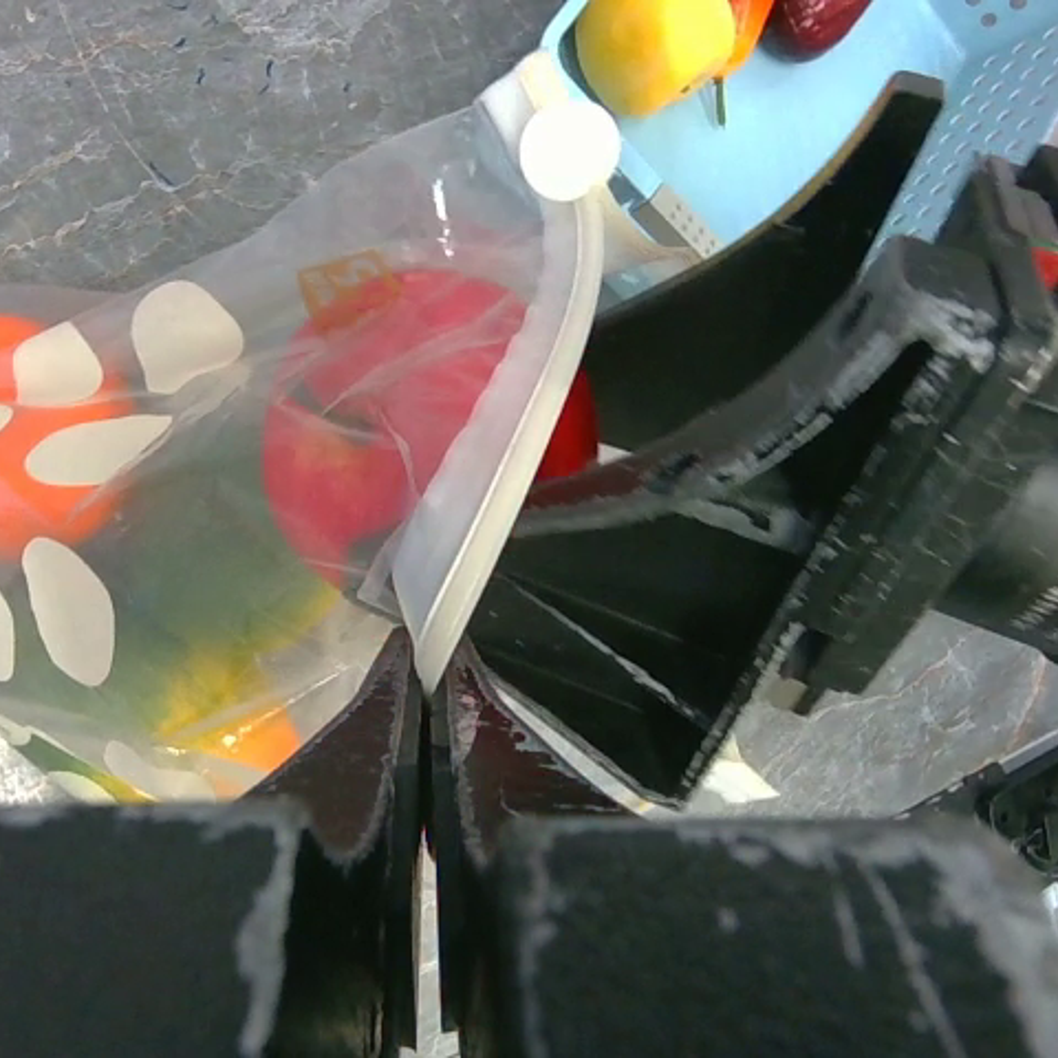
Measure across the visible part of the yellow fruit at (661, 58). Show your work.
Real span ≈ 6.2 cm
Edges: (578, 58), (728, 58)
Span in the image = 728 - 578 = 150 px
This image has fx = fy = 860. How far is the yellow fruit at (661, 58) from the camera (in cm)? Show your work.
Distance = focal length × real span / span in the image = 860 × 6.2 / 150 = 35.5 cm
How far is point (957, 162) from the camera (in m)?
0.423
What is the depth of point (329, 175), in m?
0.345
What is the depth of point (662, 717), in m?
0.157
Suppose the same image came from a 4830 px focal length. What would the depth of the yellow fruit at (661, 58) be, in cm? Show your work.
Distance = focal length × real span / span in the image = 4830 × 6.2 / 150 = 199.6 cm
